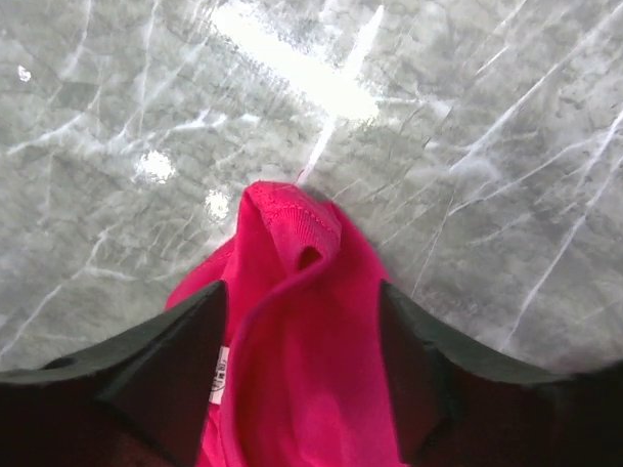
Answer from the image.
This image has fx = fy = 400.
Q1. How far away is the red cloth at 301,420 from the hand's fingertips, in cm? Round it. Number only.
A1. 6

